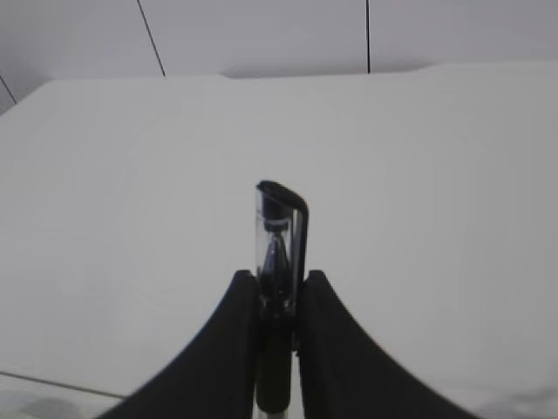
1. How far is the surface at (196, 36) to the pen at (281, 223)? Roughly is fine.
around 74 centimeters
2. Please compare the pen at (281, 223) and the surface at (143, 328) and say which is nearer to the camera.
the pen at (281, 223)
3. Less than 7 centimeters between the lens and the surface at (260, 353)?
no
4. Check: the surface at (196, 36) nearer than 60 centimeters to camera?
no
5. What depth does the camera see the surface at (38, 24) at? Roughly is fine.
around 83 centimeters
6. Give me the depth of the surface at (183, 301). Roughly is fine.
around 42 centimeters
7. Work out whether the surface at (293, 175) or the surface at (280, 364) is the more distant one.
the surface at (293, 175)
